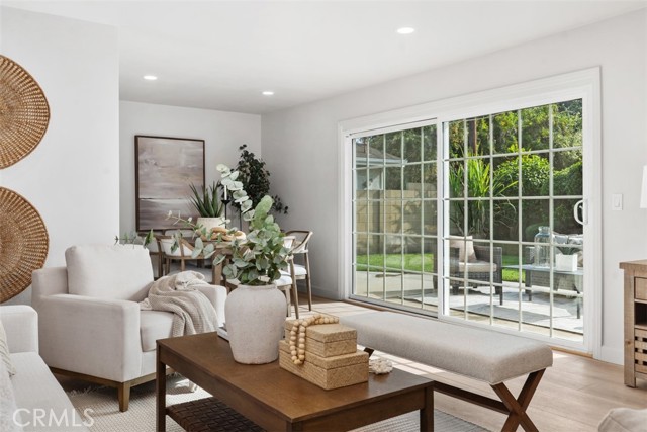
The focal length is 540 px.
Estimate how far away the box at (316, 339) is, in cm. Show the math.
Endpoints: (284, 338), (357, 342)
True span ≈ 27.9 cm
Apparent span = √((357 − 284)² + (342 − 338)²) = 73 px
Depth = focal length × true span / apparent span = 540 × 27.9 / 73 = 206.4 cm
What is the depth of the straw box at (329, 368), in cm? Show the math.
Endpoints: (278, 361), (369, 373)
True span ≈ 35.4 cm
Apparent span = √((369 − 278)² + (373 − 361)²) = 92 px
Depth = focal length × true span / apparent span = 540 × 35.4 / 92 = 207.8 cm
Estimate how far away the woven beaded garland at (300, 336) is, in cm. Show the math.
Endpoints: (334, 316), (293, 363)
True span ≈ 24.4 cm
Apparent span = √((334 − 293)² + (363 − 316)²) = 62 px
Depth = focal length × true span / apparent span = 540 × 24.4 / 62 = 212.5 cm
